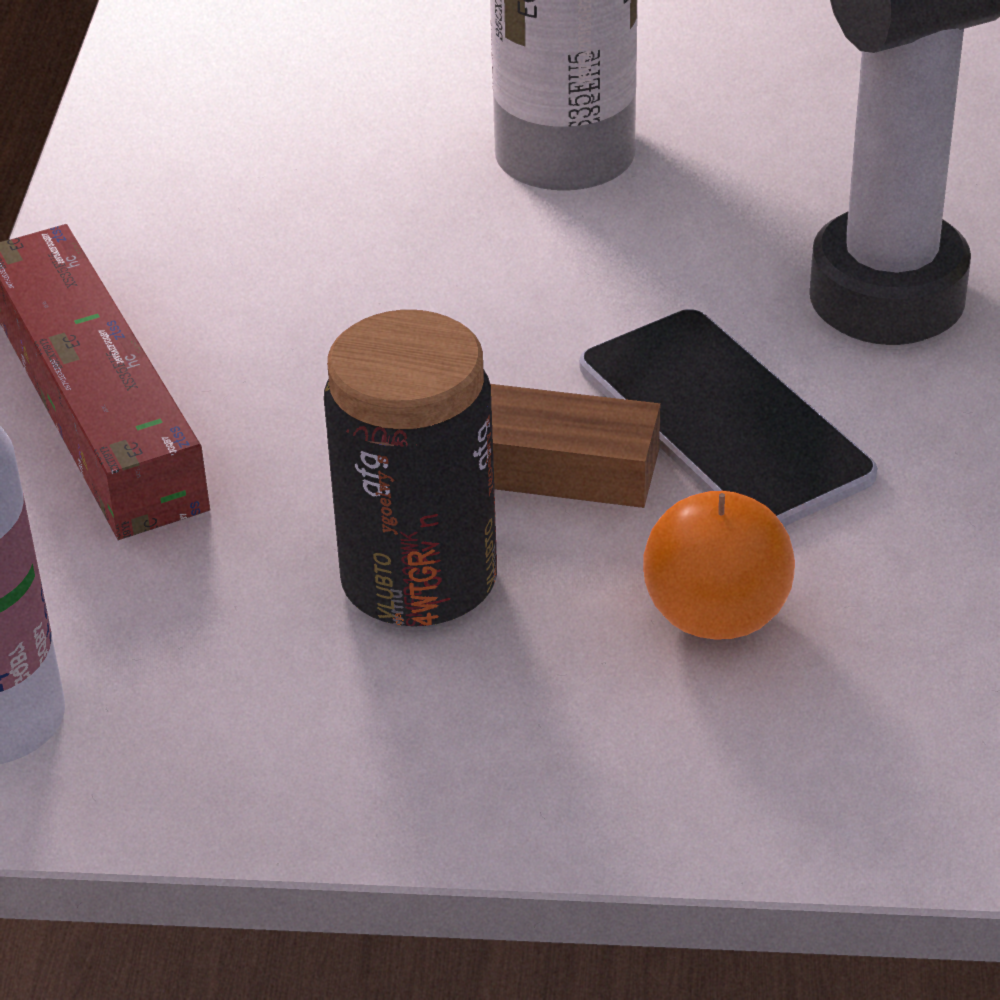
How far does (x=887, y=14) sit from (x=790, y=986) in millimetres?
954

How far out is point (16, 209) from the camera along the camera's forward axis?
2624 mm

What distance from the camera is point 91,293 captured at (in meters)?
1.191

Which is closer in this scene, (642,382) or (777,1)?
(642,382)

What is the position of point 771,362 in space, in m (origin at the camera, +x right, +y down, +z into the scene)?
(0.131, -0.067, 1.203)

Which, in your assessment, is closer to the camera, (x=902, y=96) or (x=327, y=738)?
(x=327, y=738)

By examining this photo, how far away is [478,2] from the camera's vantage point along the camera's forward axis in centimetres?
146.2

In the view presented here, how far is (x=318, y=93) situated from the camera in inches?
54.82

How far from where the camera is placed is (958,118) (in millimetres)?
1358

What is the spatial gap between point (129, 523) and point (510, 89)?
0.331m

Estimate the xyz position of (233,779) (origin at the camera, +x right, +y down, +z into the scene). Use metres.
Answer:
(-0.108, 0.113, 1.009)

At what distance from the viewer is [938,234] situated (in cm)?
119.8

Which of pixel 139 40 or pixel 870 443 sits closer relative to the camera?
pixel 870 443

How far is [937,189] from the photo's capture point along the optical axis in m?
1.173

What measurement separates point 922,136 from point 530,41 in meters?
0.222

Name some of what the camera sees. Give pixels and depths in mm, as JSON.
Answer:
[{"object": "block", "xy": [574, 445], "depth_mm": 1117}, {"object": "box", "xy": [99, 385], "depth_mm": 1138}]

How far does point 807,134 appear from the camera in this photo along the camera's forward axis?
4.428ft

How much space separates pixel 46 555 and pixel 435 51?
0.450 metres
